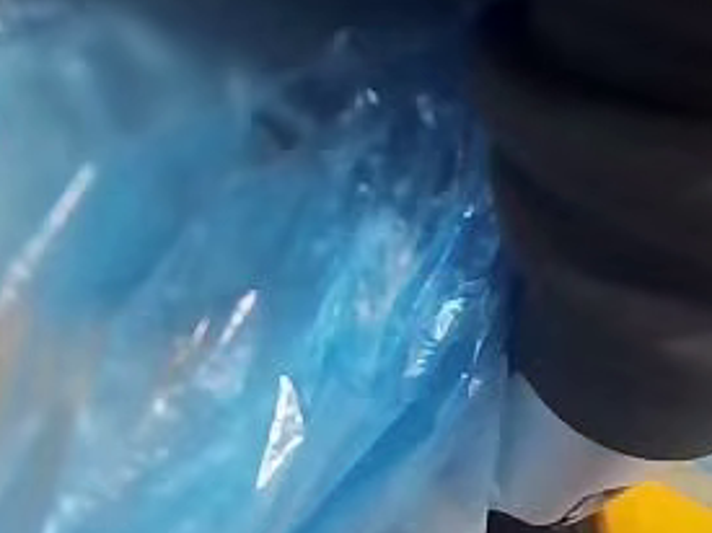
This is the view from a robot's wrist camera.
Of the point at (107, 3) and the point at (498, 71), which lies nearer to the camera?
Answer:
The point at (498, 71) sits closer.
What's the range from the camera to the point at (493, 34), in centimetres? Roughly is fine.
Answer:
Approximately 9 centimetres.
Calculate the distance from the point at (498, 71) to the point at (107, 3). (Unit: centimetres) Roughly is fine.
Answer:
The distance is about 5 centimetres.
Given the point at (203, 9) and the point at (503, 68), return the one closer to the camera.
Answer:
The point at (503, 68) sits closer.
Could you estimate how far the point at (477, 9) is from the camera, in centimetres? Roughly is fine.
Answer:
The camera is 9 centimetres from the point at (477, 9).
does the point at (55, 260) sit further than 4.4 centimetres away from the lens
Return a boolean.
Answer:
true
